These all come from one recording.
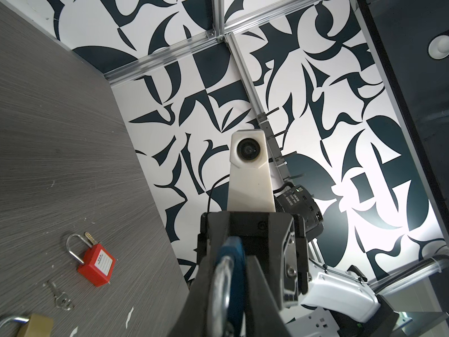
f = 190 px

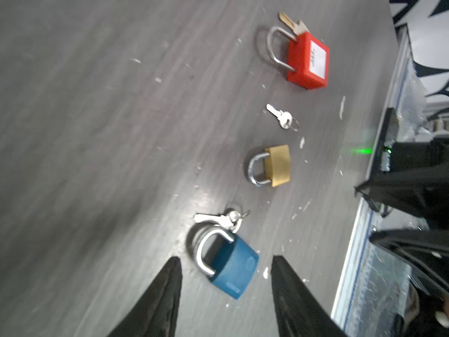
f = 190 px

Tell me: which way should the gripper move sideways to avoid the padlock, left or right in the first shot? right
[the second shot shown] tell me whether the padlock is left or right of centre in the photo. right
